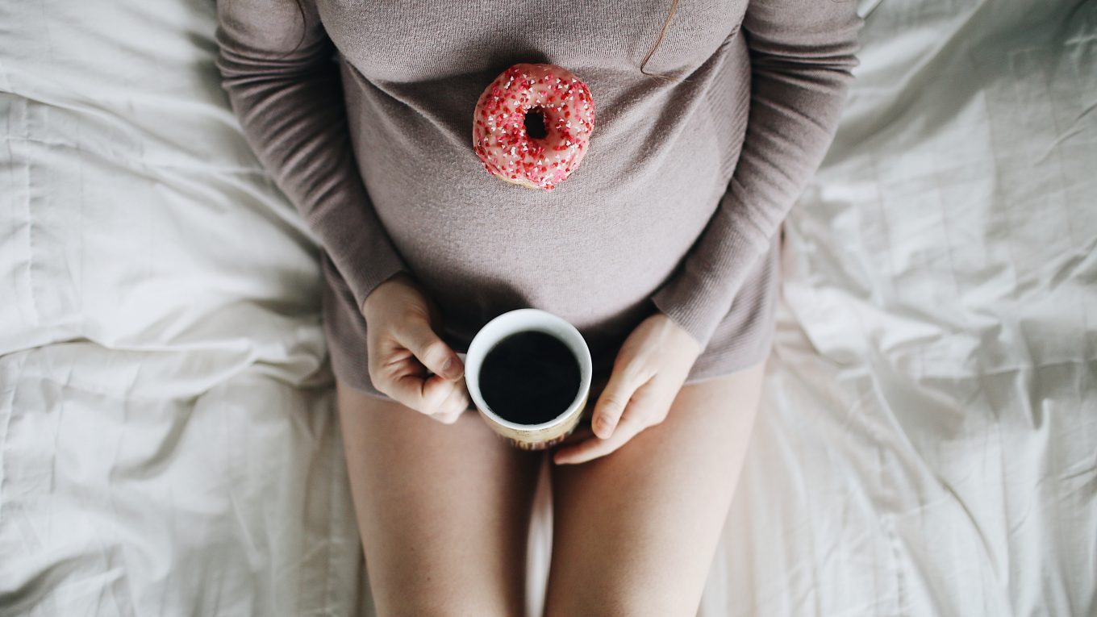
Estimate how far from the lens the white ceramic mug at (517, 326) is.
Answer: I'd estimate 24.6 inches.
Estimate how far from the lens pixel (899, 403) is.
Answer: I'd estimate 30.1 inches.
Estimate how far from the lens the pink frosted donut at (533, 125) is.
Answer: I'd estimate 23.7 inches.
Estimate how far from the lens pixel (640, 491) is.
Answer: I'd estimate 26.7 inches.
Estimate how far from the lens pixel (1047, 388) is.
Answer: I'd estimate 28.1 inches.
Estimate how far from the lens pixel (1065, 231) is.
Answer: I'd estimate 28.4 inches.
